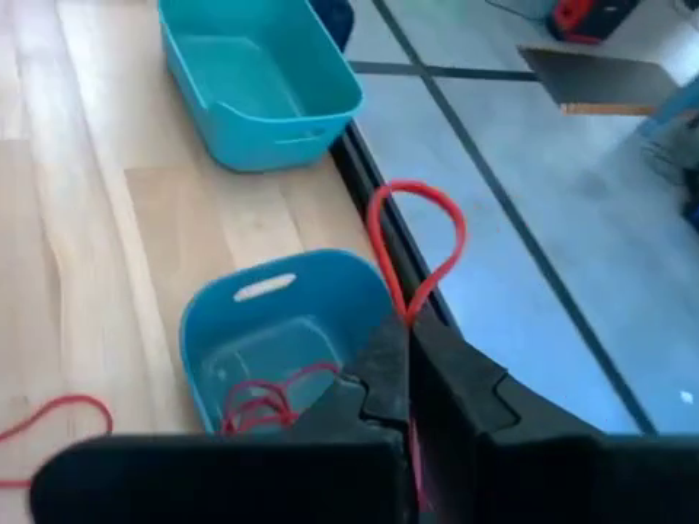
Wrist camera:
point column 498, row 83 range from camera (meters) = 2.24
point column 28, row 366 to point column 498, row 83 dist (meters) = 2.37
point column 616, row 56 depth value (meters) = 2.96
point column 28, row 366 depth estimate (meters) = 0.22
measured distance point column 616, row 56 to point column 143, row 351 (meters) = 3.54
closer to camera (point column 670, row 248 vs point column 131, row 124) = point column 131, row 124
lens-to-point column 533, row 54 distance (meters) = 2.54
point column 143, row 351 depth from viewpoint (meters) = 0.24
